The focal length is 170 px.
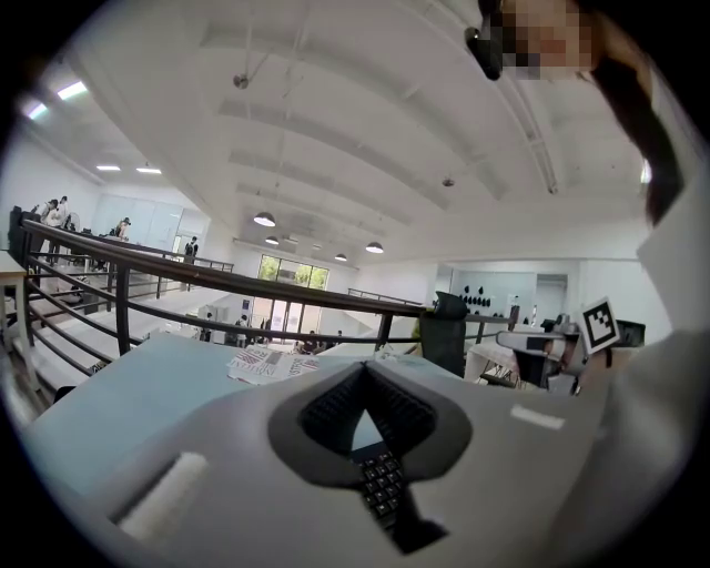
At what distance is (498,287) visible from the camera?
4.124 m

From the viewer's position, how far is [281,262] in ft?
19.684

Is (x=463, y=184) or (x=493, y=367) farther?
(x=463, y=184)

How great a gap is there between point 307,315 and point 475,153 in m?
7.135

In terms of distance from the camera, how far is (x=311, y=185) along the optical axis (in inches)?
148.04

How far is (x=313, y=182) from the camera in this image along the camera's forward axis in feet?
12.128

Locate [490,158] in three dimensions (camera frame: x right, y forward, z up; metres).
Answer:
(2.157, 1.929, 2.017)

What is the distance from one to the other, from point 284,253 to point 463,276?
645.4 cm

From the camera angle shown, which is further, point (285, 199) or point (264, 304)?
point (264, 304)

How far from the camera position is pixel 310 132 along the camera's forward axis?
2371 mm

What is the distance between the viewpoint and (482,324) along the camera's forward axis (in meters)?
1.564

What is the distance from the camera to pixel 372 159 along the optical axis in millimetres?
2888

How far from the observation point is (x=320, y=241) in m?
6.404

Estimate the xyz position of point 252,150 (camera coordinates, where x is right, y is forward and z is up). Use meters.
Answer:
(-2.325, 2.738, 2.874)

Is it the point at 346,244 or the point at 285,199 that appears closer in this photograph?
the point at 285,199

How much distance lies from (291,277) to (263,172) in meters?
3.745

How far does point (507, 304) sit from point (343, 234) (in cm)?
588.8
